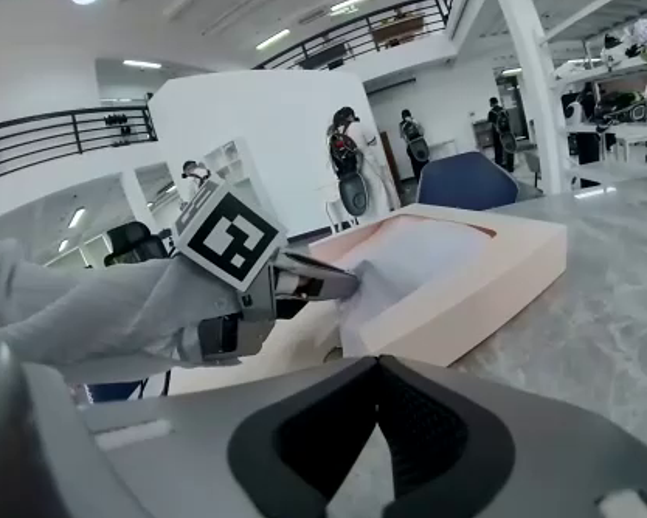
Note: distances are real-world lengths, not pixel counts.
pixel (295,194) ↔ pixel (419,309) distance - 3.60 m
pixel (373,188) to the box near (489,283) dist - 2.28 m
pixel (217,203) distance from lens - 0.18 m
